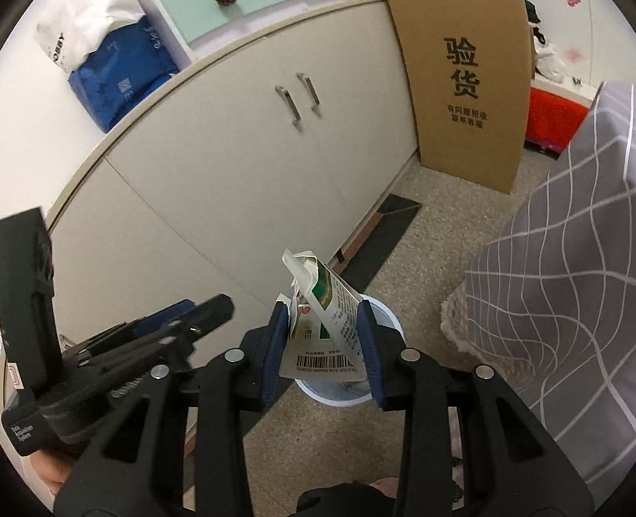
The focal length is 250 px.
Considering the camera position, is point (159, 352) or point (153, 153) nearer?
point (159, 352)

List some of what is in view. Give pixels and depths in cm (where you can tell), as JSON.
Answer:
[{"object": "barcoded carton", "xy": [325, 332], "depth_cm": 11.2}, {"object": "checked grey bed", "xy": [567, 287]}, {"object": "pale cabinet", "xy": [223, 165], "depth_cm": 44.5}, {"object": "cardboard box", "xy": [464, 87], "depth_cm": 58.2}]

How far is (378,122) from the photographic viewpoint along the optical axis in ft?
2.388

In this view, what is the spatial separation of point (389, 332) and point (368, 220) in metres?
0.887

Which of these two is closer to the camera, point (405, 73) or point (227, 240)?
point (227, 240)

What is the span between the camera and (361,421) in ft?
2.013

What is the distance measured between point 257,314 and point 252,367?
66.2cm

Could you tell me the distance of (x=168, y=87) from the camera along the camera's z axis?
11.46 inches

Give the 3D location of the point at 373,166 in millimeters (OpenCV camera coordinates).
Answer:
(191, -317, 814)

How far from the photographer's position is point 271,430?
680 mm

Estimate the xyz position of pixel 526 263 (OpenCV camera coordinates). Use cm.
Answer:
(18.0, 0.7, 16.3)

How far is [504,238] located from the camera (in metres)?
0.215

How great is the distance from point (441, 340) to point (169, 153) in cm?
81.0

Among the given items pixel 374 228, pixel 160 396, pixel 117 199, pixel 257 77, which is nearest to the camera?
pixel 160 396

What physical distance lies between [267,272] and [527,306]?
597 millimetres

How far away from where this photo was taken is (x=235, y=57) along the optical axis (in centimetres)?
34.2

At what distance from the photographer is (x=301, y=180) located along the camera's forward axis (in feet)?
2.006

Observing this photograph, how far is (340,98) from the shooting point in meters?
0.572
